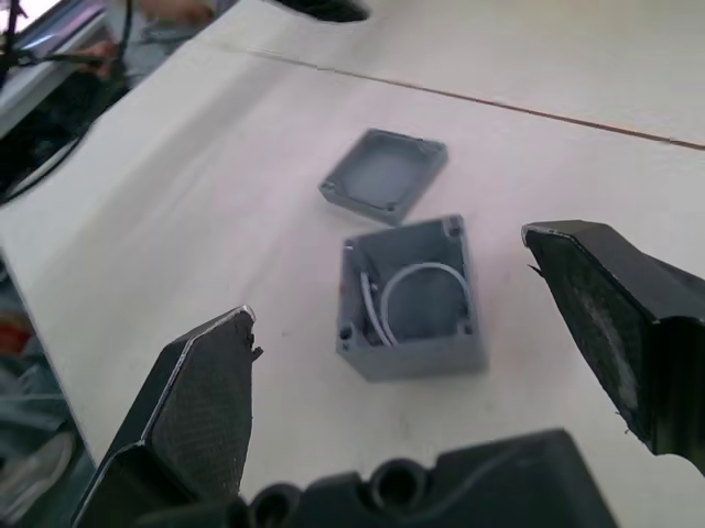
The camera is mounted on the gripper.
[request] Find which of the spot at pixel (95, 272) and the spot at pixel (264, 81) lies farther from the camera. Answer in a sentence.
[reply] The spot at pixel (264, 81) is farther.
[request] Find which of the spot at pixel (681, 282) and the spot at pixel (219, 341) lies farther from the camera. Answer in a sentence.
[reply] The spot at pixel (219, 341) is farther.
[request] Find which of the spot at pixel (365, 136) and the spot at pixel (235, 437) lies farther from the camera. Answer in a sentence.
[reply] The spot at pixel (365, 136) is farther.
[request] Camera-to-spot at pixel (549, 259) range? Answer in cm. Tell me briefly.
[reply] About 9.1 centimetres.
